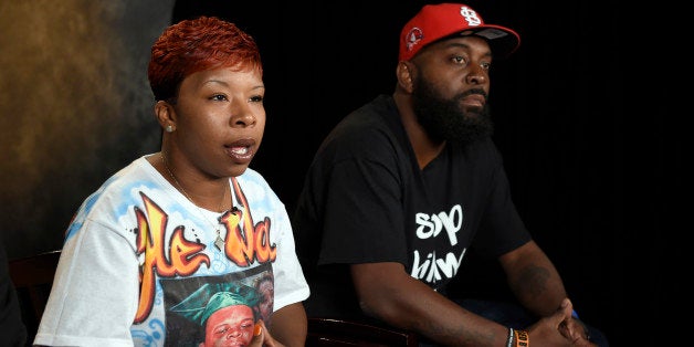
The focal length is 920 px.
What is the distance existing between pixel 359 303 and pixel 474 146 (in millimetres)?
719

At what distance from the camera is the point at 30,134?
10.5 ft

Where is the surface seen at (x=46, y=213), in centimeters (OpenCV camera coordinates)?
(-106, 14, 328)

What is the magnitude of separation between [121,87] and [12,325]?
6.50ft

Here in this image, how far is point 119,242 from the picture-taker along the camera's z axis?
155 centimetres

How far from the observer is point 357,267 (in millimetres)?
2439

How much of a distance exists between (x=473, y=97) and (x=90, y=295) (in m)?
1.55

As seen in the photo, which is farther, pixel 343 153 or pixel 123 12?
pixel 123 12

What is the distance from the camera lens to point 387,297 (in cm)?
242

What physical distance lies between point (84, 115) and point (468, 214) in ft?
4.76

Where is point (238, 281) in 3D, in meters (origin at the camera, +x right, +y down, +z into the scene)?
(-0.20, 0.20, 1.71)

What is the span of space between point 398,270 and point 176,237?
926mm

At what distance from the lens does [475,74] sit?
9.00 ft

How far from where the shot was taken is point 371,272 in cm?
243

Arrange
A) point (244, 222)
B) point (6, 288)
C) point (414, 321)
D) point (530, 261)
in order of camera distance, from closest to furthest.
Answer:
point (6, 288)
point (244, 222)
point (414, 321)
point (530, 261)

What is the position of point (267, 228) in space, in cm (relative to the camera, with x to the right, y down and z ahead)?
(-16, 11, 186)

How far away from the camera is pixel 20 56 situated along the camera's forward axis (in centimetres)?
314

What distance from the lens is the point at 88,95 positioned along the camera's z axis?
11.0ft

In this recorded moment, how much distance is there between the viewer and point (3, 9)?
10.1ft

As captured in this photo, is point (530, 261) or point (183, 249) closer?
point (183, 249)

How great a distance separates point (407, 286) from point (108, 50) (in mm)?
1586

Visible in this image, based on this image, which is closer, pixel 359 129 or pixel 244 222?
pixel 244 222

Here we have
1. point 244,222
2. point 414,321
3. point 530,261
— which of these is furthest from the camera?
point 530,261
